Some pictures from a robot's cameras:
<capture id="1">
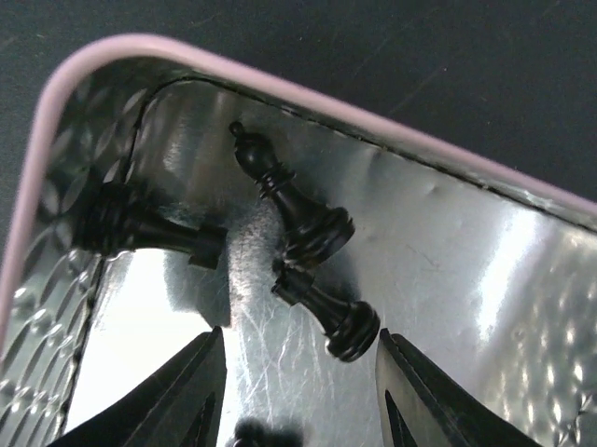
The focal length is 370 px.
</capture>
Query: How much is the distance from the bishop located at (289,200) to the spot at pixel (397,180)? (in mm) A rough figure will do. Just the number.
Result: 34
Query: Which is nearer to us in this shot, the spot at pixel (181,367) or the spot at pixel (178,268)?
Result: spot at pixel (181,367)
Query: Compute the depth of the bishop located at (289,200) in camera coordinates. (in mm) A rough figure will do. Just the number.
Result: 86
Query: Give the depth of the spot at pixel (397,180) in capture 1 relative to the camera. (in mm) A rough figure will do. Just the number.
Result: 102
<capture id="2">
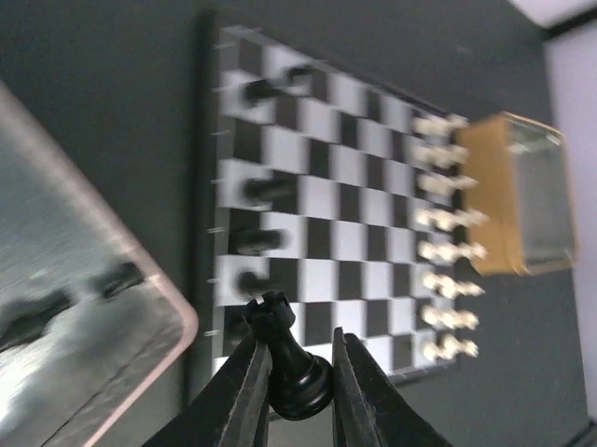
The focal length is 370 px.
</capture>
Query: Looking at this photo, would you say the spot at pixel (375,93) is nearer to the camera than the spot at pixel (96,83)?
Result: no
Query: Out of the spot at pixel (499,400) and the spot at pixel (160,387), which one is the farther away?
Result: spot at pixel (499,400)
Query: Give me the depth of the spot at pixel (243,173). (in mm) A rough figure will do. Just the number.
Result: 245
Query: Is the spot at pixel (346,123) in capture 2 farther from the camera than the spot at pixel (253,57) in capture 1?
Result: yes
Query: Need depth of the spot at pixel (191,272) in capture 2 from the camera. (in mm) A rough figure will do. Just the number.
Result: 228
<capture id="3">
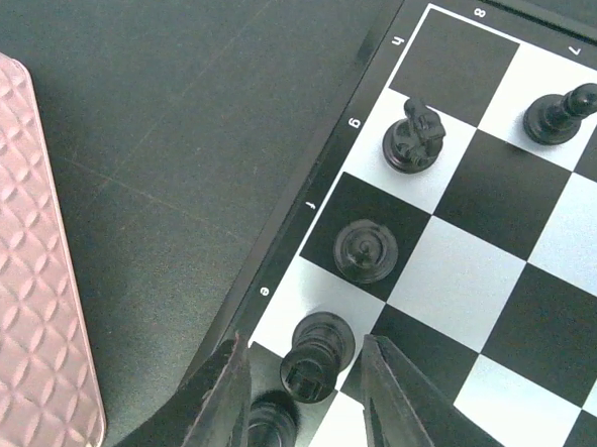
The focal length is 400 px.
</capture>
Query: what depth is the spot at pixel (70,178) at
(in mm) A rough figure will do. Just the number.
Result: 161
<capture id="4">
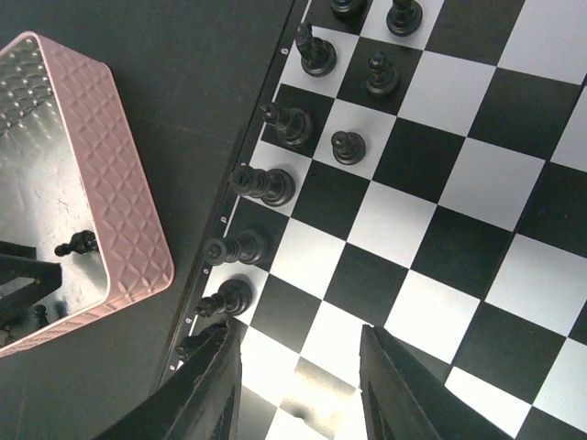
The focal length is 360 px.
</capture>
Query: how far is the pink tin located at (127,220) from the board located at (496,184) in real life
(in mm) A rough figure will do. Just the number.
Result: 193
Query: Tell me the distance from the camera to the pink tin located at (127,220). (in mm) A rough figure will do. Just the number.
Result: 210
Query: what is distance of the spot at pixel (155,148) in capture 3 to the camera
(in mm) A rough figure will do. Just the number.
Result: 157
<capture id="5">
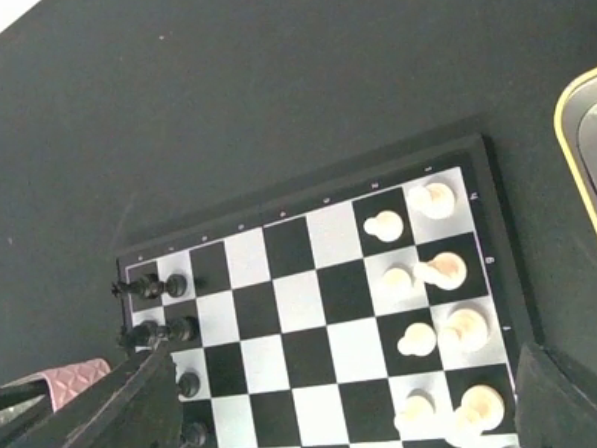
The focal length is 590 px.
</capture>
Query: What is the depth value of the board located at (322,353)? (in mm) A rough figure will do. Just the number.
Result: 330
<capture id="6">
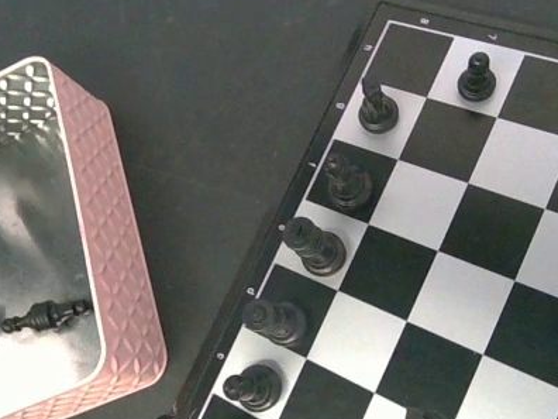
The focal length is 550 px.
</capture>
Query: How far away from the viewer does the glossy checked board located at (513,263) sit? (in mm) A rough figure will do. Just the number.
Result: 215
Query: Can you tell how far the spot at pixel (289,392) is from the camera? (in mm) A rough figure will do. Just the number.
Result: 226
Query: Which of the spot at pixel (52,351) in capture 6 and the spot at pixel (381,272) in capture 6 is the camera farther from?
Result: spot at pixel (52,351) in capture 6
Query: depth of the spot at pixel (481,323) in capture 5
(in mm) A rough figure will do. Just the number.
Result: 273
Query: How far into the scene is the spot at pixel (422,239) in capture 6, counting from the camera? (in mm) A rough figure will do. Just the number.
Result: 229
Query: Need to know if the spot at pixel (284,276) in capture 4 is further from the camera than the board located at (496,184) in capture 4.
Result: yes
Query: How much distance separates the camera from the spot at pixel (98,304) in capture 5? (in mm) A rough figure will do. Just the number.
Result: 470
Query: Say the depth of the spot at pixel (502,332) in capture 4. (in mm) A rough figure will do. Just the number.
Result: 149
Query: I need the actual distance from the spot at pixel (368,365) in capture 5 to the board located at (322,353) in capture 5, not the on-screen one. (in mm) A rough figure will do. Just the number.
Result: 29
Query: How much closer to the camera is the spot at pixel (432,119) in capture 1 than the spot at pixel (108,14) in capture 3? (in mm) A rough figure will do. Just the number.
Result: 65
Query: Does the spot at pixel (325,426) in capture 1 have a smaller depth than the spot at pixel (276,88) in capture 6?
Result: yes
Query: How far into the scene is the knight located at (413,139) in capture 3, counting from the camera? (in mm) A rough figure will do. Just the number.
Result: 110
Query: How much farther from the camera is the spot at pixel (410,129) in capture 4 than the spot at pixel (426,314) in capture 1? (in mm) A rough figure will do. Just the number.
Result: 48
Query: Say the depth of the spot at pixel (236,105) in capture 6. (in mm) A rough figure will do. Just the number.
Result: 298
